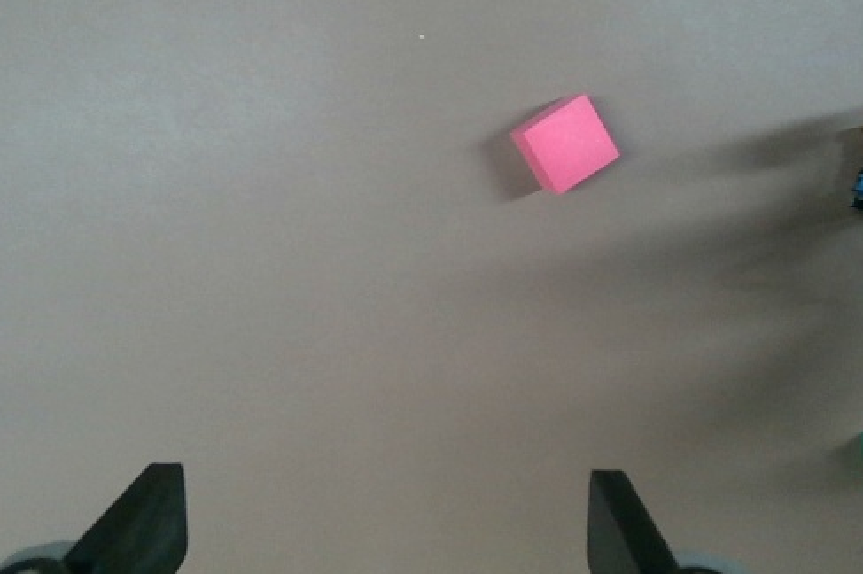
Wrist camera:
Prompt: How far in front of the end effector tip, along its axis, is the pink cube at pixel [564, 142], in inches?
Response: 15.8 in

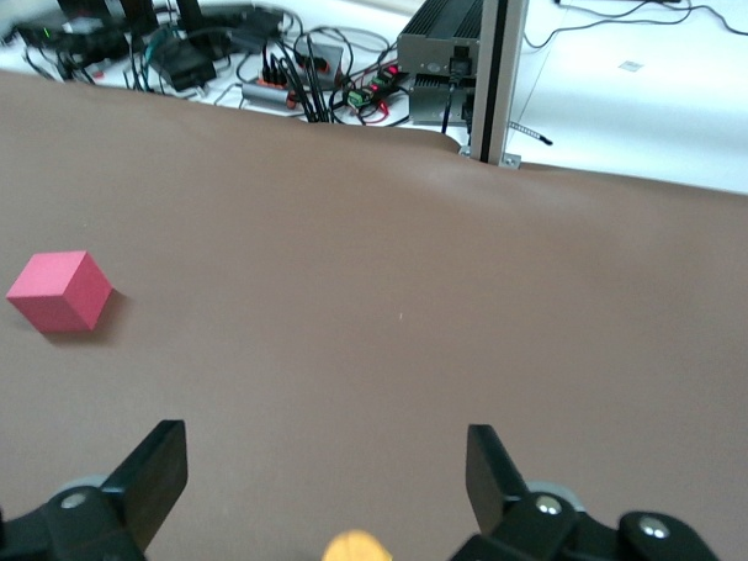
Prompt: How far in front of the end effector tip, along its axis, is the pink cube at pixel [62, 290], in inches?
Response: 11.4 in

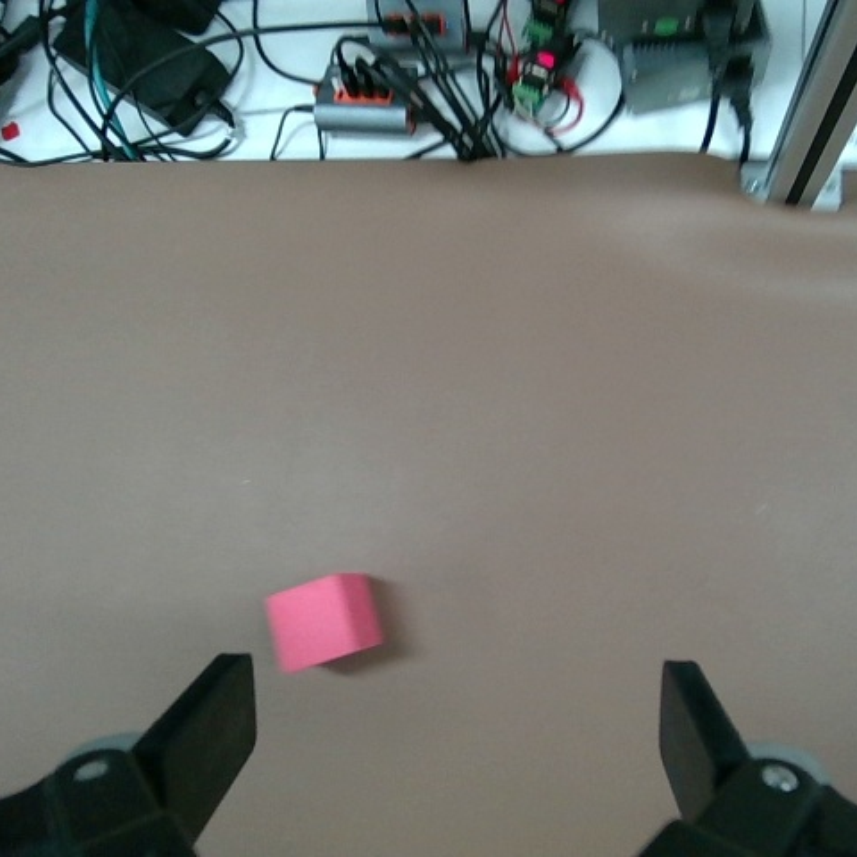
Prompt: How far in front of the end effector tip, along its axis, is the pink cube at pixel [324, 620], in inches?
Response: 13.4 in

